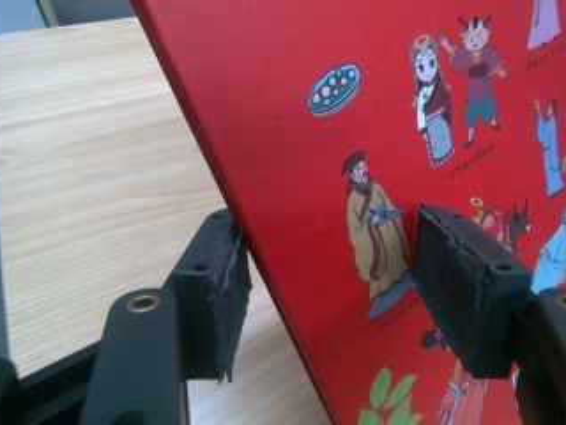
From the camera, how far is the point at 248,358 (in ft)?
0.651

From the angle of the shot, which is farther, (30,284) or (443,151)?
(30,284)

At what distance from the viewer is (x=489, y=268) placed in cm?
6.8

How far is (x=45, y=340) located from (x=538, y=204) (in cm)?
23.4

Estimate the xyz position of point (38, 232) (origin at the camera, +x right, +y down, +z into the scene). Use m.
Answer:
(-0.148, 0.012, 0.234)

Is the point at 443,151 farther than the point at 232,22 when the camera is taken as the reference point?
Yes

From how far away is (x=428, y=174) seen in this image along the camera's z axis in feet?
0.322

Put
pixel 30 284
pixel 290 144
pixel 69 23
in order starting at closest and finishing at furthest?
pixel 290 144 < pixel 30 284 < pixel 69 23

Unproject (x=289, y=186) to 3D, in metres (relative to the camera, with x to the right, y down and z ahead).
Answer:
(0.001, -0.005, 0.081)

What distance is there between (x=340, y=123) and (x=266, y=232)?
0.096 ft

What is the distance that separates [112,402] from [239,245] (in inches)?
1.61

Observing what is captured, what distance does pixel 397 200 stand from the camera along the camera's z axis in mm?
94

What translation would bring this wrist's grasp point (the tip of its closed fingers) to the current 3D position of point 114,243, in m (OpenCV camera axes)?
(-0.114, 0.011, 0.120)

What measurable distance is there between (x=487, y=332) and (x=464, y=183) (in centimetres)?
5.1

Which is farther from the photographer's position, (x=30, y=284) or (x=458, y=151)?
(x=30, y=284)

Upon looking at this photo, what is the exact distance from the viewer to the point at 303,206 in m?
0.083

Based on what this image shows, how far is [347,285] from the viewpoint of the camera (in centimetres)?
9.1

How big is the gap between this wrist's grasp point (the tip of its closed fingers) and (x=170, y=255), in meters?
0.143

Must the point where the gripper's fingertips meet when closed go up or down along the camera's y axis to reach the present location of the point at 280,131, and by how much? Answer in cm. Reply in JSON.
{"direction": "up", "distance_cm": 2.4}

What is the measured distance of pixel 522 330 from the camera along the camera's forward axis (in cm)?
6.3

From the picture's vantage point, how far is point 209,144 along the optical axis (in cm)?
7.3

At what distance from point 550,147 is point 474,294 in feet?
0.317

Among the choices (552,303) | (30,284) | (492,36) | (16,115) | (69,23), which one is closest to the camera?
(552,303)

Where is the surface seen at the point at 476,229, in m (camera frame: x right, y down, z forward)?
(0.042, 0.004, 0.081)

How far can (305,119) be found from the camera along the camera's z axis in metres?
0.081

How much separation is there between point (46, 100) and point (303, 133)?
30.7 cm

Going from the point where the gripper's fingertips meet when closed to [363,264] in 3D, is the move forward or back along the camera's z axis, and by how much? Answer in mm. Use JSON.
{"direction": "back", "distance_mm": 21}
